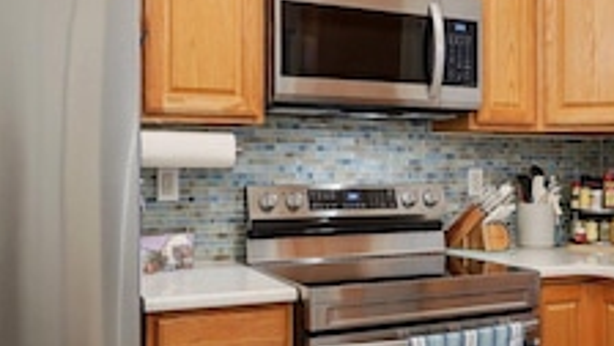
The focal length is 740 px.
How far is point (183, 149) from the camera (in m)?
2.221
